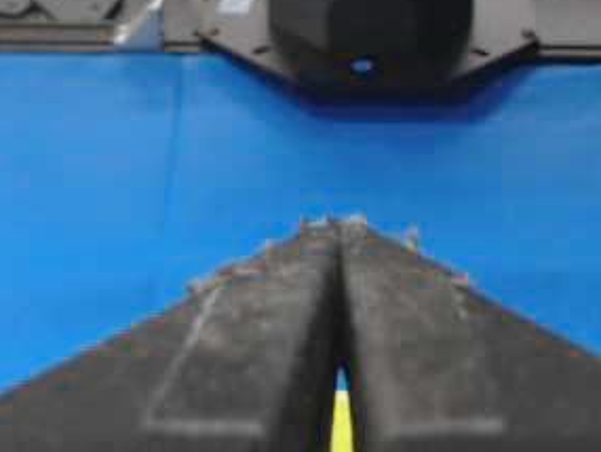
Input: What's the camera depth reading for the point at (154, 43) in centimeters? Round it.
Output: 83 cm
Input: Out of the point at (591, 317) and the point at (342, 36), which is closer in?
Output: the point at (591, 317)
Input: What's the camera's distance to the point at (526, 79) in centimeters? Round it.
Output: 79 cm
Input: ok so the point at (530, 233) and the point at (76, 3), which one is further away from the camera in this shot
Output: the point at (76, 3)
